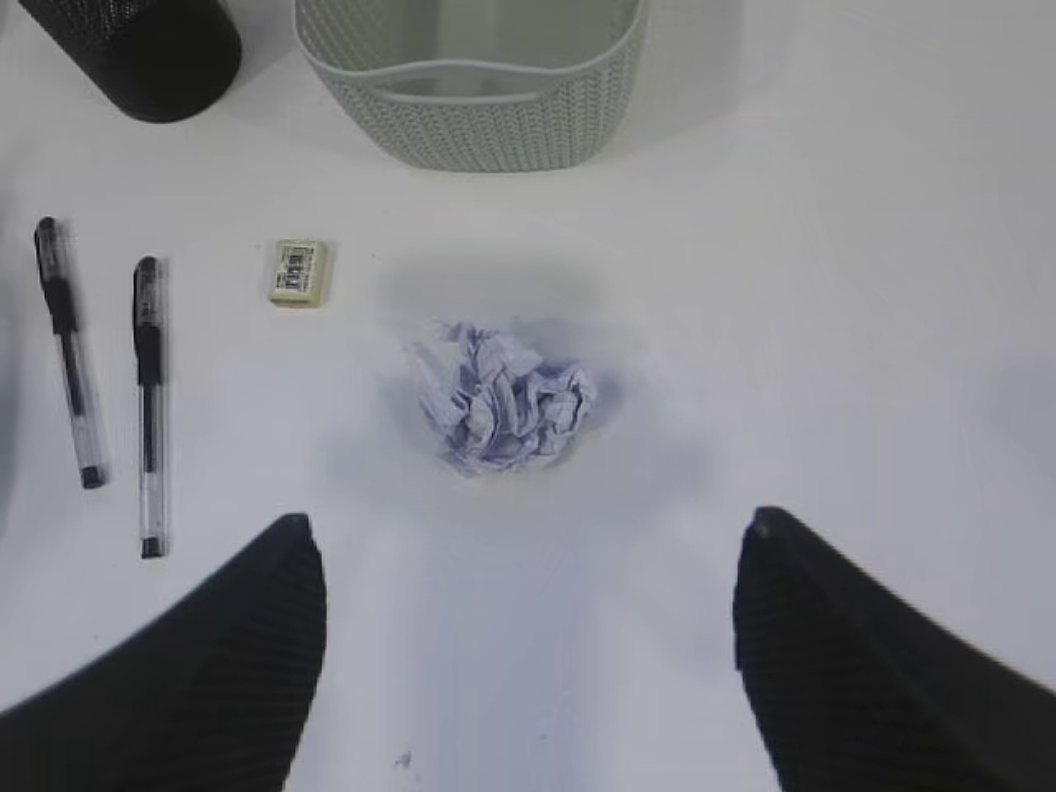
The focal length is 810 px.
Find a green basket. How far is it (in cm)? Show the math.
Pixel: (471, 101)
Edge pixels: (325, 86), (632, 86)
Size in pixels = 632 - 325 = 307 px
Actual size ~ 13.3 cm
Depth = focal length * actual size / size in pixels = 810 * 13.3 / 307 = 35.1 cm
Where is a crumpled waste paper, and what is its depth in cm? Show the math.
Pixel: (502, 400)
Edge pixels: (420, 402), (594, 384)
Size in pixels = sqrt((594 - 420)**2 + (402 - 384)**2) = 175 px
Actual size ~ 7.5 cm
Depth = focal length * actual size / size in pixels = 810 * 7.5 / 175 = 34.7 cm
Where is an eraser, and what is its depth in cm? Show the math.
Pixel: (296, 273)
Edge pixels: (295, 308), (304, 239)
Size in pixels = sqrt((304 - 295)**2 + (308 - 239)**2) = 70 px
Actual size ~ 3.5 cm
Depth = focal length * actual size / size in pixels = 810 * 3.5 / 70 = 40.5 cm
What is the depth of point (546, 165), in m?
0.40
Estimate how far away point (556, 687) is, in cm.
33.0
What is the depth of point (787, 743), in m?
0.10
